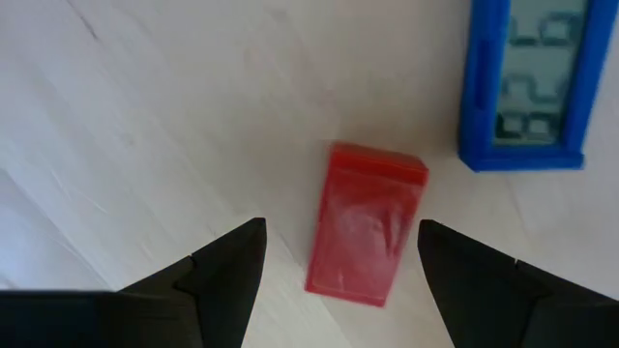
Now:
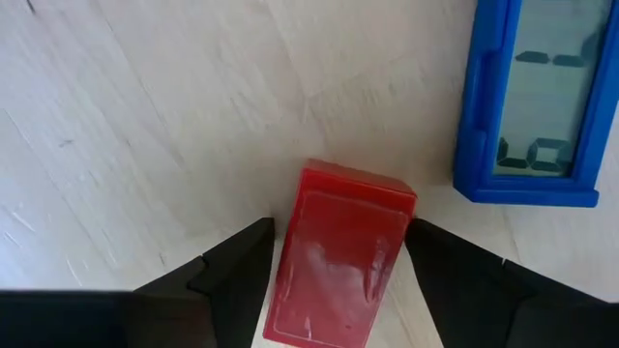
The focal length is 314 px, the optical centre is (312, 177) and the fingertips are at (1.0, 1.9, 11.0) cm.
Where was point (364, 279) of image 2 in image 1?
[386, 241]
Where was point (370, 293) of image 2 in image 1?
[392, 252]
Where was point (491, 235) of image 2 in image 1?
[495, 197]
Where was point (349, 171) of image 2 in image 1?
[369, 151]
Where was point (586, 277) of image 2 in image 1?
[579, 234]
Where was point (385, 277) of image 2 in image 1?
[404, 238]
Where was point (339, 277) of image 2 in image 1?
[365, 241]
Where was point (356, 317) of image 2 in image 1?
[380, 272]
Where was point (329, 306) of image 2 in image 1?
[357, 264]
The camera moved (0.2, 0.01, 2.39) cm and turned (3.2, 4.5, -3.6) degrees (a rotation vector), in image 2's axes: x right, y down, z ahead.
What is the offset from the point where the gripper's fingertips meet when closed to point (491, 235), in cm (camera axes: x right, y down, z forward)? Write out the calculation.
Match in image 1: (495, 197)
Lens distortion: small
With the camera's turn undone = (495, 197) rotated by (-3.2, -4.5, 3.6) degrees = (462, 224)
Parallax in x = 462 - 491 = -29 px
Pixels from centre = 462 - 312 = 150 px
Depth = (focal length × move right - pixels from centre × move ahead) / parallax = (314 × 0.2 - 150 × 2.39) / (-29) = (62.8 - 358.5) / (-29) = -295.7 / (-29) = 10.2 cm
Right of the camera = (x - centre x) × depth / focal length = (491 - 312) × 10.2 / 314 = 5.8 cm
Down from the camera = (y - centre y) × depth / focal length = (235 - 177) × 10.2 / 314 = 1.9 cm
Offset = (right, down, depth) - fingertips = (5.8, 1.9, 10.2) - (1.0, 1.9, 11.0) = (4.8, 0.0, -0.8) cm
Between the fingers? maybe
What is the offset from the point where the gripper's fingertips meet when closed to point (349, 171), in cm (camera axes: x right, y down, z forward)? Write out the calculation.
Match in image 1: (369, 151)
Lens distortion: small
With the camera's turn undone = (369, 151) rotated by (-3.2, -4.5, 3.6) degrees = (345, 172)
Parallax in x = 345 - 349 = -4 px, too small to triangulate
Depth by eye ≈ 9.1 cm
Right of the camera = (x - centre x) × depth / focal length = (349 - 312) × 9.1 / 314 = 1.1 cm
Down from the camera = (y - centre y) × depth / focal length = (171 - 177) × 9.1 / 314 = -0.2 cm
Offset = (right, down, depth) - fingertips = (1.1, -0.2, 9.1) - (1.0, 1.9, 11.0) = (0.1, -2.1, -1.9) cm
Between the fingers? no
